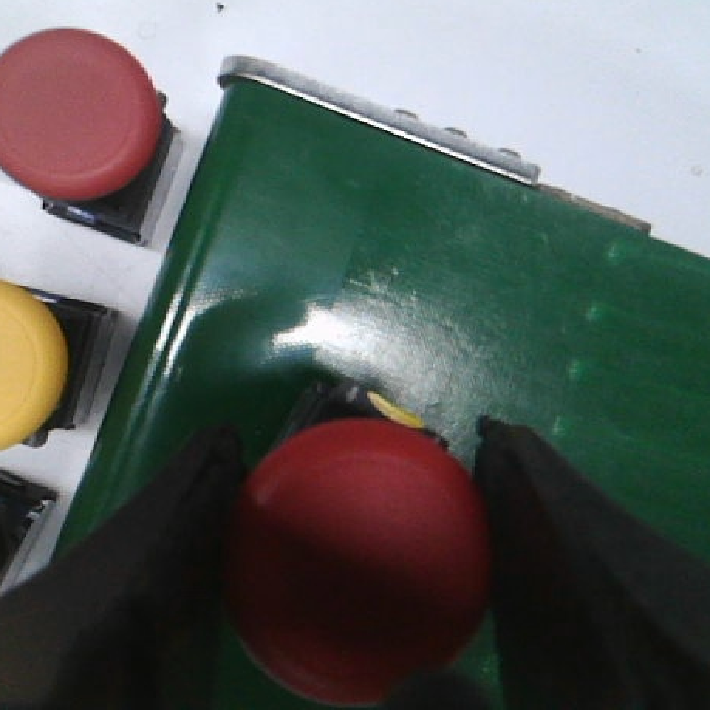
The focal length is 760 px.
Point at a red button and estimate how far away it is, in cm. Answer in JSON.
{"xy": [358, 573], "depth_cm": 10.6}
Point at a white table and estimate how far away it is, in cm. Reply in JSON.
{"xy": [508, 44], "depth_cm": 26.2}
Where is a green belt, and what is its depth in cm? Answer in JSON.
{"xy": [602, 415], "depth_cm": 18.7}
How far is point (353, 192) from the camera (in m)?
0.181
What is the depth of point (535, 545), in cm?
9.6
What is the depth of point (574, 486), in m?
0.098
